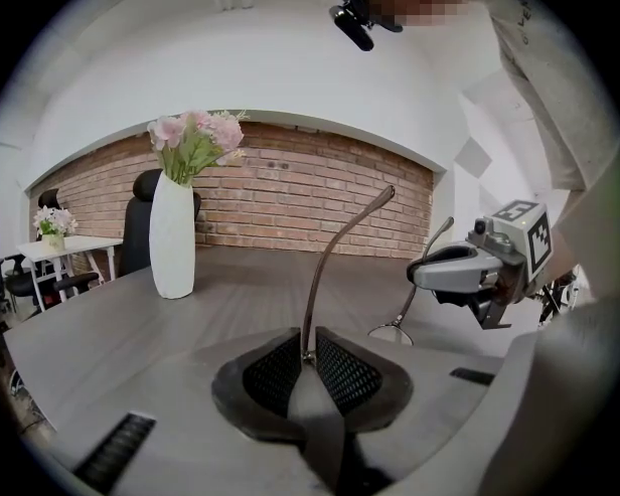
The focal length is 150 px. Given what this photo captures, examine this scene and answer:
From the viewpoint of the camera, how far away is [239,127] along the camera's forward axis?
182mm

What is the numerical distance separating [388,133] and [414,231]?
0.670 metres

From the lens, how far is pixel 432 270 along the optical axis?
133 millimetres

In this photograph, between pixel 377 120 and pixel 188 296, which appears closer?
pixel 188 296

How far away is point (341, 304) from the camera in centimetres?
26.0

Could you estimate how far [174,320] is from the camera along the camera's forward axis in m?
0.146

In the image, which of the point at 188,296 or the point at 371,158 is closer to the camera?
the point at 188,296

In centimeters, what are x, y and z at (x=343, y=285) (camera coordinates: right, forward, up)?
(8.2, 35.9, -9.1)

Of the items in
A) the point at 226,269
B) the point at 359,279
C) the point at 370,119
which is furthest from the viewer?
the point at 370,119

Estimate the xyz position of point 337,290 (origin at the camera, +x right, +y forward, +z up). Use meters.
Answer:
(0.061, 0.325, -0.093)

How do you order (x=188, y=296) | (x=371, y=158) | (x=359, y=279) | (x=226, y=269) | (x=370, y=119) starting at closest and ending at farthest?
(x=188, y=296) → (x=226, y=269) → (x=359, y=279) → (x=370, y=119) → (x=371, y=158)

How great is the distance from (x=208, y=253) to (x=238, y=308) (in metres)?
0.456

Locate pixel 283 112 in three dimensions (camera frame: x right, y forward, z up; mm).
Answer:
(-127, 580, 653)

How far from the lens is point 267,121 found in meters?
0.649

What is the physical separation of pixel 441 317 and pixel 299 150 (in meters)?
0.905

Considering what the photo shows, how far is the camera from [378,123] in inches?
26.15

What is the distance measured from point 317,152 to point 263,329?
0.880 metres

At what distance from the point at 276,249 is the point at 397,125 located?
1.021 m

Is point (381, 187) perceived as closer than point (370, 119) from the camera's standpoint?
No

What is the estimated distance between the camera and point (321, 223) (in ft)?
2.720

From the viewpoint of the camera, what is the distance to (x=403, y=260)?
2.855 feet

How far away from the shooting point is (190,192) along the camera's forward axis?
0.203 m

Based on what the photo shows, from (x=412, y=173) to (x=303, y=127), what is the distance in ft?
2.593
